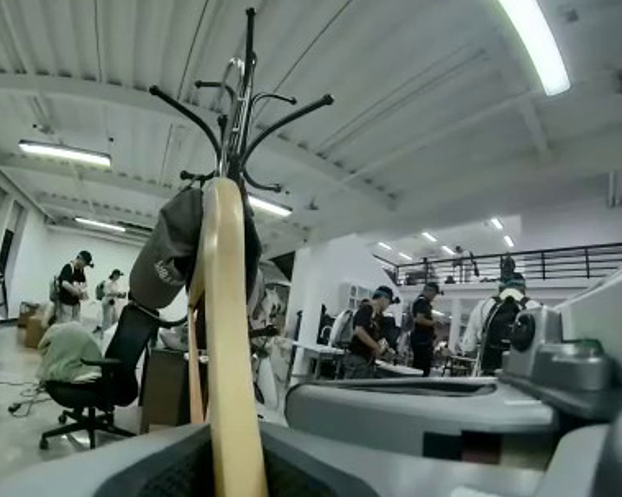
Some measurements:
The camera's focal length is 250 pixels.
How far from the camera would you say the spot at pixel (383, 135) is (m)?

2.546 m.

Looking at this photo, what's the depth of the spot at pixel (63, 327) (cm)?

103.9 cm.

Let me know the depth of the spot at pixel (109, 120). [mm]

2061 mm.

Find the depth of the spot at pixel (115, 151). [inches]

101.1 in.

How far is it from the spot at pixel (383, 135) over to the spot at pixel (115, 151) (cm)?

315.3 cm.

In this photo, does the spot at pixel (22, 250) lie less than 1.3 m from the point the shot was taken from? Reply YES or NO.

NO.

